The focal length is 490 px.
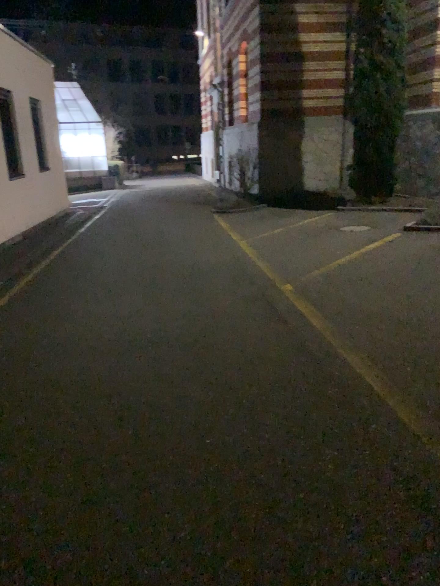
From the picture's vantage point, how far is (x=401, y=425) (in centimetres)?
256

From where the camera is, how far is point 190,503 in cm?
216

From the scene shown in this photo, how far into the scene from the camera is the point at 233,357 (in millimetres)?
3617

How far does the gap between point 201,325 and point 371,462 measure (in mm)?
2208

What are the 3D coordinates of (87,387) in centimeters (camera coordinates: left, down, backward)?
(89, 68, -330)

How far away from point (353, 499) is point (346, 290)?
2999mm

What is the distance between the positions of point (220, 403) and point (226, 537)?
3.54ft

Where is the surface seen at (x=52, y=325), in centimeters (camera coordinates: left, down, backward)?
(154, 36, -451)

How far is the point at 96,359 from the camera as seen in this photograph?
3.73 metres

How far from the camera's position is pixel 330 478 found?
2.25 meters

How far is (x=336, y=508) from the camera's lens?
6.78 ft

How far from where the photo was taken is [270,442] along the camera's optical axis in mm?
2562

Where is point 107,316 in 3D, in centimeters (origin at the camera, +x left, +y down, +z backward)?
(107, 28, -466)

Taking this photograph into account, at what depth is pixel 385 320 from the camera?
13.4 ft

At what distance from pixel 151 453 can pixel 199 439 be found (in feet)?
0.88

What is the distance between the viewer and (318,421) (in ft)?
8.89

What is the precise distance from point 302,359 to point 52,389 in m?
1.74
